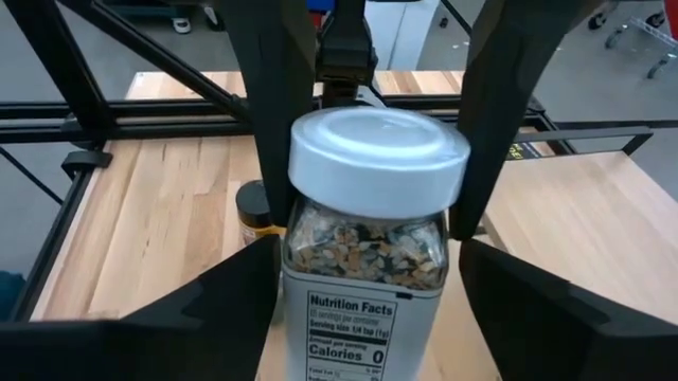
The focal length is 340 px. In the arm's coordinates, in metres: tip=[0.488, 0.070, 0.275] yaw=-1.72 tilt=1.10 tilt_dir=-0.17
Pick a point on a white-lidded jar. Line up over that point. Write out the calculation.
White-lidded jar: pixel (377, 158)
Spot straight below the gripper: (373, 251)
Error right in the picture ≈ -0.005 m
Error up in the picture ≈ -0.006 m, ignoring height (the point only appears above the landing spot because of the viewpoint)
Picture right, in the arm's axes = (cos(yaw), sin(yaw)) = (cos(-1.72), sin(-1.72)) = (-0.149, -0.989)
Picture up, in the arm's axes = (-sin(yaw), cos(yaw)) = (0.989, -0.149)
Move = error right · picture right + error up · picture up = -0.005 · (-0.149, -0.989) + (-0.006) · (0.989, -0.149) = (-0.005, 0.006) m
Target = tip + move = (0.488, 0.070) + (-0.005, 0.006) = (0.483, 0.076) m
Distance to move = √((-0.005)² + 0.006²) = 0.008 m
Lined up to begin with (within 0.02 m)? 0.008 < 0.02, so yes
